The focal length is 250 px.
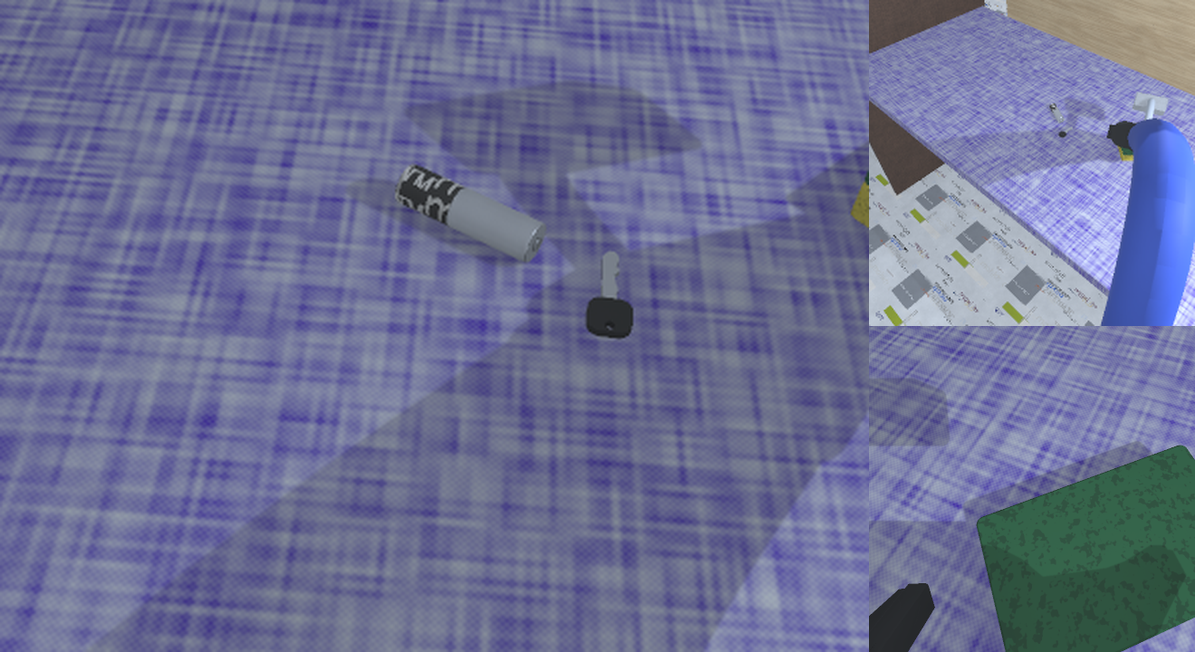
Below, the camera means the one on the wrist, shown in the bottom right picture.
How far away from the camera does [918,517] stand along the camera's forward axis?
0.17 m

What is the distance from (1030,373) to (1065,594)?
16.6 cm

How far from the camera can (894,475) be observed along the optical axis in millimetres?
182

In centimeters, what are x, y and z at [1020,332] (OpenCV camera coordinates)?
(-0.8, -13.5, 22.4)

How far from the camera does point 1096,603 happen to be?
102 mm

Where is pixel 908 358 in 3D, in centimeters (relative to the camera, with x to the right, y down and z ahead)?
(-9.9, -10.7, 23.1)

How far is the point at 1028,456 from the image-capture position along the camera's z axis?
170 mm

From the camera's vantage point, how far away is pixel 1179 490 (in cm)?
11.3

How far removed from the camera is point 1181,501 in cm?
11.1

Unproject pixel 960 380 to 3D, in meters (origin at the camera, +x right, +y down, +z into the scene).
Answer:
(-0.054, -0.084, 0.210)

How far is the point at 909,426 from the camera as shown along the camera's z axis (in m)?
0.20

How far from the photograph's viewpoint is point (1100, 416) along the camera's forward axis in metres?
0.17

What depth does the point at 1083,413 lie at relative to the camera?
0.579 feet
